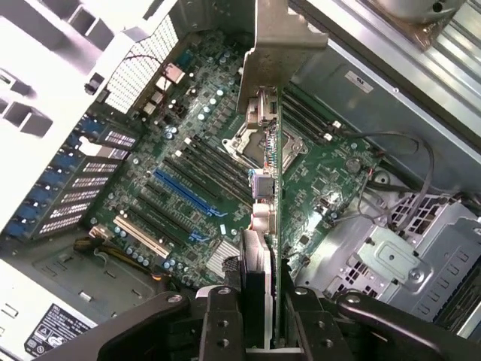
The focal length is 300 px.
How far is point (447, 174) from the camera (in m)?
0.348
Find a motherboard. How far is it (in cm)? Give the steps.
Location: (176, 206)
Endpoints: (141, 116), (319, 243)
Apparent size = √((319 - 141)² + (243 - 116)²) = 219 px
Physical size ≈ 29.7 cm
Depth = focal length · physical size / apparent size = 300 · 29.7 / 219 = 40.7 cm
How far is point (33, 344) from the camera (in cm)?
26.3
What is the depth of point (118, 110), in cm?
34.0
